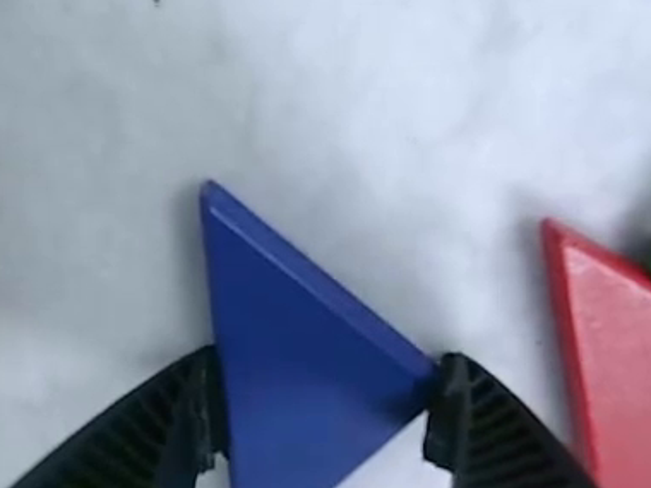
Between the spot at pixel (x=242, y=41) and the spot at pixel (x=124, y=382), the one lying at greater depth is the spot at pixel (x=124, y=382).
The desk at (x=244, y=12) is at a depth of 10.3cm.
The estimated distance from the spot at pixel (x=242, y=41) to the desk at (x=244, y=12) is 0.4cm.
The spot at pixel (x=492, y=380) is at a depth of 11.2cm.
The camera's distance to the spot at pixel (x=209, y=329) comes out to 12.3cm.
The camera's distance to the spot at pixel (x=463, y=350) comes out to 12.6cm.
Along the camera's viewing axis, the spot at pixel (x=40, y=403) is 12.8cm out.
